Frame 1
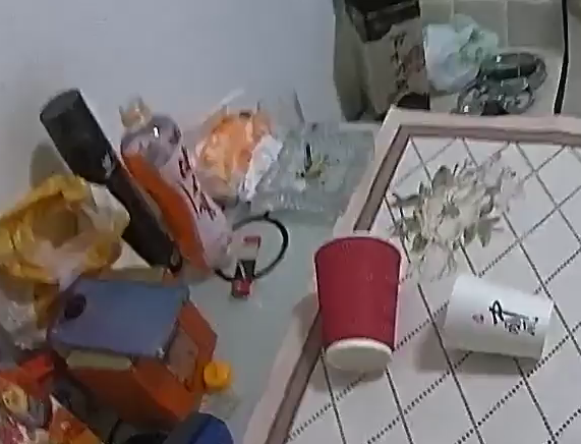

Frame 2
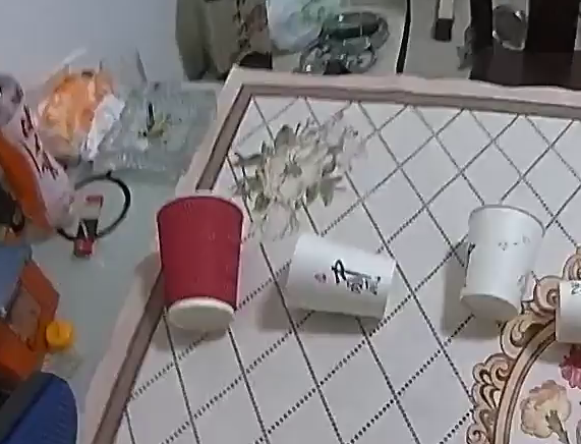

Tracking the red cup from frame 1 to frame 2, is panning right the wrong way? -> yes
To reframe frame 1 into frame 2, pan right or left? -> right
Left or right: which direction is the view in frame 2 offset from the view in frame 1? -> right
